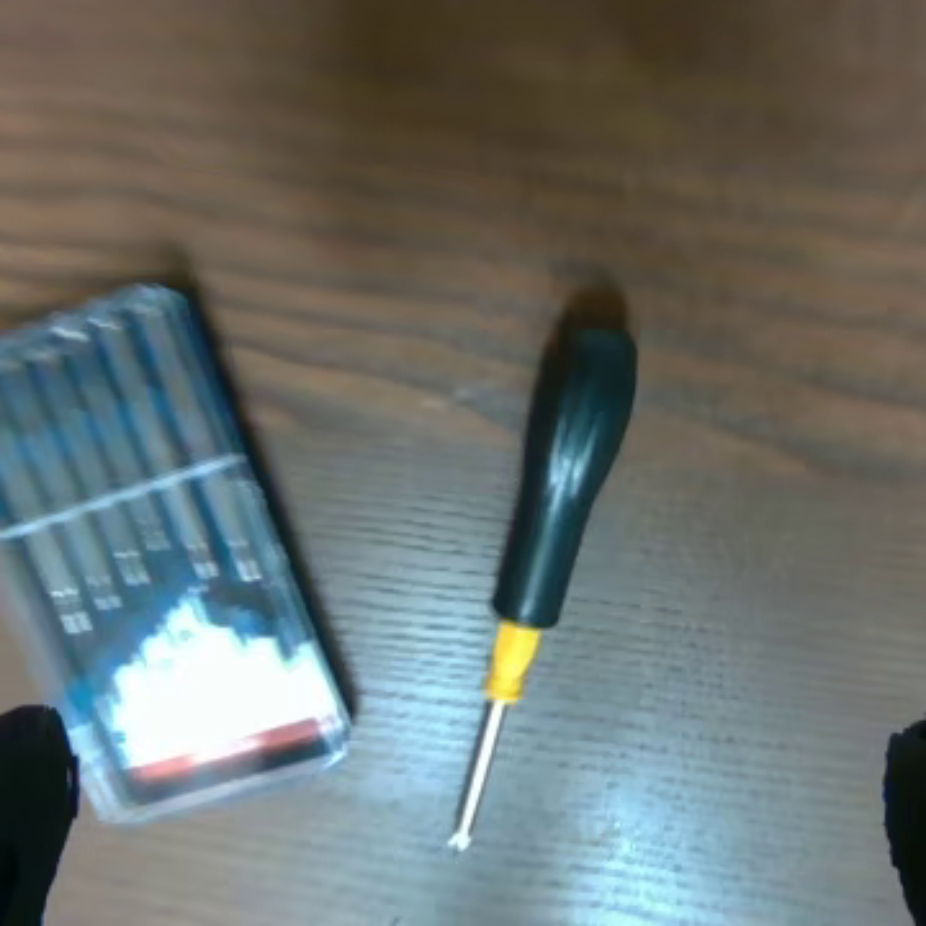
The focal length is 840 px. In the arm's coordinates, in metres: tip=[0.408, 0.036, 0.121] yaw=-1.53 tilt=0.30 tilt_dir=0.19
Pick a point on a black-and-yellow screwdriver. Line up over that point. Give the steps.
Black-and-yellow screwdriver: pixel (587, 371)
Going straight down, the gripper lands at: (500, 516)
Gap right in the image: about 0.021 m
Gap up in the image: about 0.039 m
Image right, in the arm's axes = (cos(yaw), sin(yaw)) = (cos(-1.53), sin(-1.53)) = (0.041, -0.999)
Image up, in the arm's axes = (-sin(yaw), cos(yaw)) = (0.999, 0.041)
Move = gap right * image right + gap up * image up = 0.021 * (0.041, -0.999) + 0.039 * (0.999, 0.041) = (0.040, -0.019) m
Target = tip + move = (0.408, 0.036) + (0.040, -0.019) = (0.448, 0.017) m
Length of the move = sqrt(0.040^2 + (-0.019)^2) = 0.044 m
Lined up before the move (within 0.02 m)? 0.044 >= 0.02, so no
